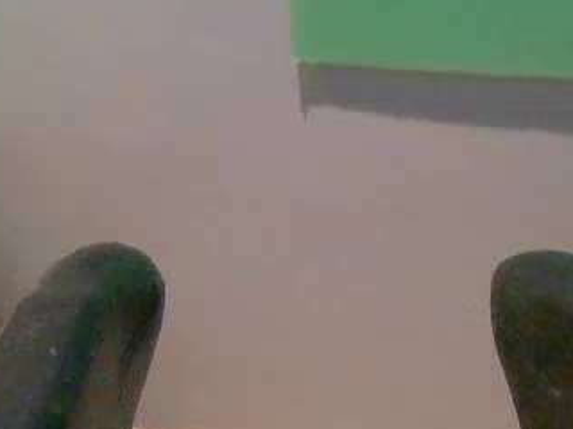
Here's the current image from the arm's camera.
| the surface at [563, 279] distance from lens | 9 cm |
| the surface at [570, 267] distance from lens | 9 cm |
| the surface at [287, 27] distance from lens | 52 cm |
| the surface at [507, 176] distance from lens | 54 cm |
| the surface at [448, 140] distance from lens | 54 cm |
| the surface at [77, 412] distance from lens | 7 cm |
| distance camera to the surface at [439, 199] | 57 cm |
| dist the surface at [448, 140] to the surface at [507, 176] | 5 cm |
